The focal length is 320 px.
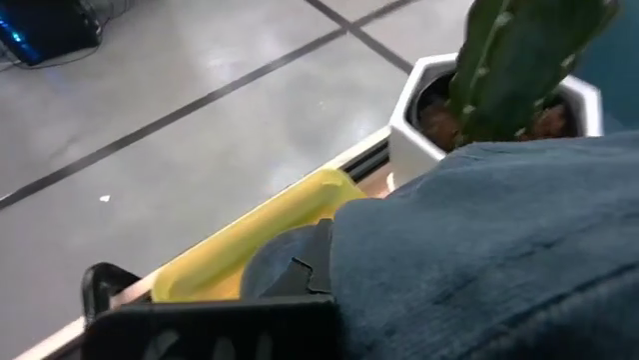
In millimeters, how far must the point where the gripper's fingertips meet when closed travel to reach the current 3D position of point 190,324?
79

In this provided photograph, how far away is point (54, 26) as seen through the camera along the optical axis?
1997 mm

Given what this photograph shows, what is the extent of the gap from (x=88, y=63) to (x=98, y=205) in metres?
1.170

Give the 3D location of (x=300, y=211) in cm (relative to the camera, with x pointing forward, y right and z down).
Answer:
(31.5, -2.1, 2.8)

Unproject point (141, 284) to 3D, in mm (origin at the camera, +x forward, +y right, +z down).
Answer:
(315, -177, 100)

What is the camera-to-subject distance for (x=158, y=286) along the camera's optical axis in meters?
0.267

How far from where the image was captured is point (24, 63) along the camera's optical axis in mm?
2074

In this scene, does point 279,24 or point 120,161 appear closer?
point 120,161

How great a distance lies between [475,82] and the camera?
0.194 metres

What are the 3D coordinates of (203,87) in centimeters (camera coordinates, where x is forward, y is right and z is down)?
(183.1, -67.4, -54.0)

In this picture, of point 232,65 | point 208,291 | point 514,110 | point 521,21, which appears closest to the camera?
point 521,21

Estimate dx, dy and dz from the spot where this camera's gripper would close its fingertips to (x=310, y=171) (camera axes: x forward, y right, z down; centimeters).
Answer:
(133.8, -6.3, -6.9)

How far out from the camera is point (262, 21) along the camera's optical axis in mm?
2143

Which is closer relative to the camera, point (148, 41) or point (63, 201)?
point (63, 201)

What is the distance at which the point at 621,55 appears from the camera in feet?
1.166

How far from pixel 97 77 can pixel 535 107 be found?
2413 mm

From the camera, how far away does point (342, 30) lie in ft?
6.605

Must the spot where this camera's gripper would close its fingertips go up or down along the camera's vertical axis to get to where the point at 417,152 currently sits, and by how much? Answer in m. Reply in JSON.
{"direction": "up", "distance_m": 0.040}

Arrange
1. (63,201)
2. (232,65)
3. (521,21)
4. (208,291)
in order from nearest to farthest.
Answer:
1. (521,21)
2. (208,291)
3. (63,201)
4. (232,65)

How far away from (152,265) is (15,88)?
1680 millimetres

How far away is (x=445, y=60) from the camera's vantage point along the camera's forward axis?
26.5 cm

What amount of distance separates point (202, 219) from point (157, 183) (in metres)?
0.322

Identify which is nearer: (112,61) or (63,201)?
(63,201)

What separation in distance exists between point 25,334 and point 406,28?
7.594ft

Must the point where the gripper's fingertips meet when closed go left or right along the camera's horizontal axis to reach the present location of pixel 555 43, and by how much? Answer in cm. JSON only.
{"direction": "right", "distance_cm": 9.9}

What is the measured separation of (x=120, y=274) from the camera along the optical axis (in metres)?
0.322

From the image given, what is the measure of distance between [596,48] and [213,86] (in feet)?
5.801
